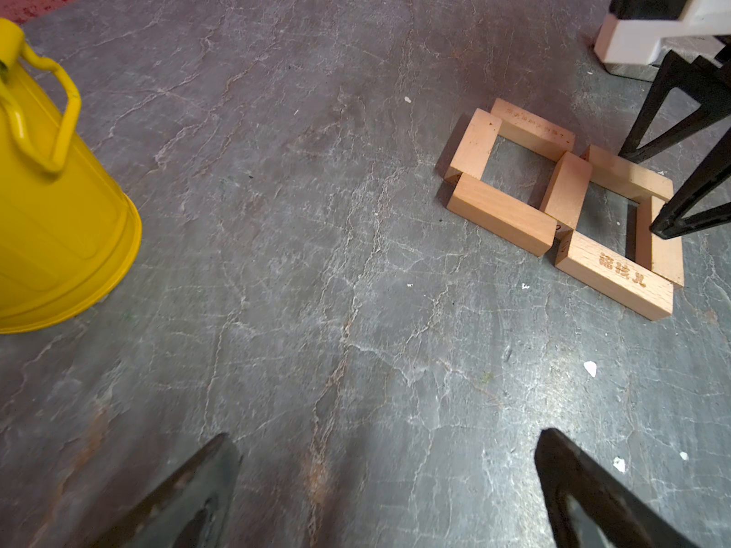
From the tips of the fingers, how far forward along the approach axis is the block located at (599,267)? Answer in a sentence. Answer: The approach-axis offset between the TCP and the block located at (599,267) is 12.8 centimetres.
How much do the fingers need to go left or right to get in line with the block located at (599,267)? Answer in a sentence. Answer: The side offset from the fingertips to the block located at (599,267) works out to 14.6 centimetres to the right.
